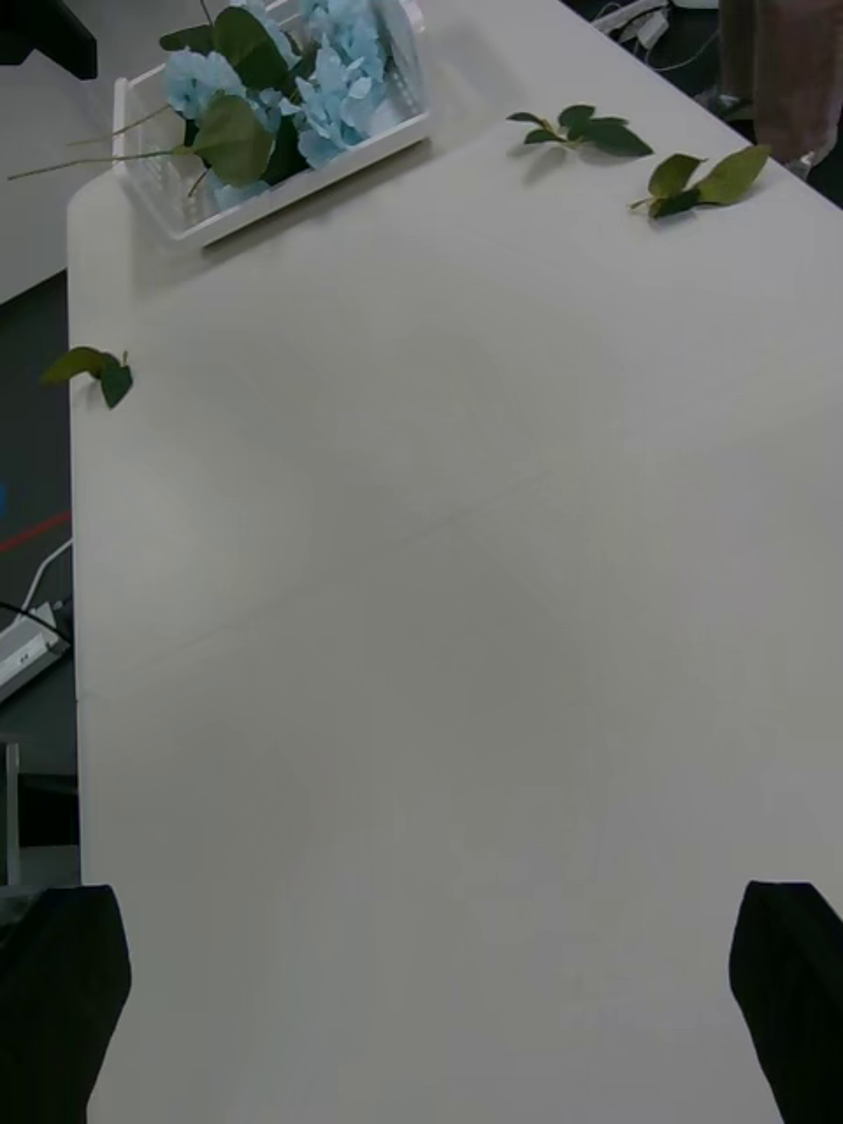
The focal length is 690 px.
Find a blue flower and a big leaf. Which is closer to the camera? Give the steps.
Blue flower: pixel (188, 83), depth ≈ 73.2 cm
Big leaf: pixel (733, 178), depth ≈ 58.4 cm
Comparison: 58.4 < 73.2
Answer: big leaf
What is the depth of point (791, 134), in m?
1.547
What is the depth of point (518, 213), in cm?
67.6
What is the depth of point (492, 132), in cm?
76.0
